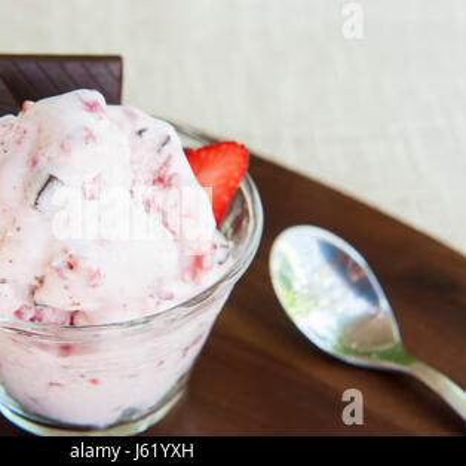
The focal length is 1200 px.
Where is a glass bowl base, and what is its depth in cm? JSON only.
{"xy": [89, 431], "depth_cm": 30.8}
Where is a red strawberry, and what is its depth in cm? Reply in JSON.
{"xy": [220, 171], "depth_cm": 29.4}
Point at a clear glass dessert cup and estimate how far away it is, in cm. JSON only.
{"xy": [88, 353], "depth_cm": 27.0}
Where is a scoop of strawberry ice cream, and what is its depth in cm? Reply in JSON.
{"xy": [77, 215], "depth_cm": 26.4}
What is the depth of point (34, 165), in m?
0.264
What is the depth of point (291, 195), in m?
0.360
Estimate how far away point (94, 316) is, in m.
0.269
